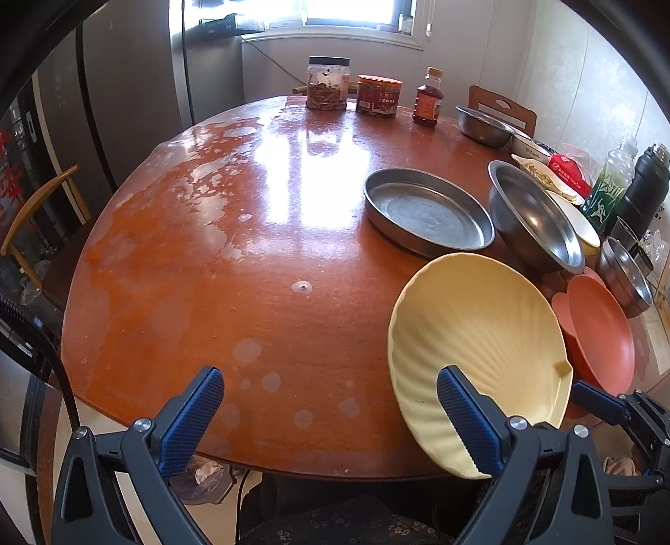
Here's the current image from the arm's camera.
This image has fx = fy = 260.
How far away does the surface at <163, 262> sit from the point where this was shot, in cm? 19.0
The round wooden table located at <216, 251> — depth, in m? 0.202
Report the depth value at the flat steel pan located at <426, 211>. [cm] 26.1
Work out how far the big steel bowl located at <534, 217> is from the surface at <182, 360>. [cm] 37.5
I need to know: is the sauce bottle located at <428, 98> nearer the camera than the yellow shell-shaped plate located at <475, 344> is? nope
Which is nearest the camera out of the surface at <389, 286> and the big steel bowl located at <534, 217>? surface at <389, 286>
